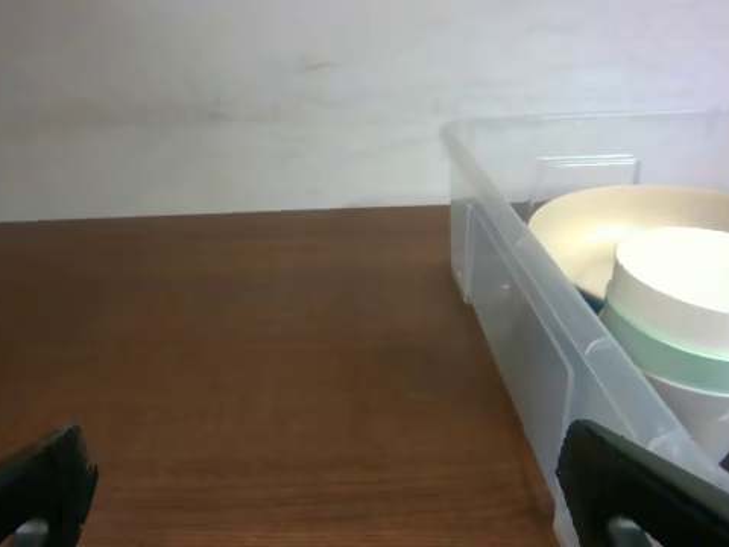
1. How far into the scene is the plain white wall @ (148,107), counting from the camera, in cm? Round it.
Close to 56 cm.
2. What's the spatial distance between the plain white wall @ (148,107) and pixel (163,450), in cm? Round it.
They're about 42 cm apart.
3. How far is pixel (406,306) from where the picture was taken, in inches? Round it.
Around 17 in.
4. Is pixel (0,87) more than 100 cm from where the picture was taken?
No
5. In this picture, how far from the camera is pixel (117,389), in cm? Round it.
35 cm or so.
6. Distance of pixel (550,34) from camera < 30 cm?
No
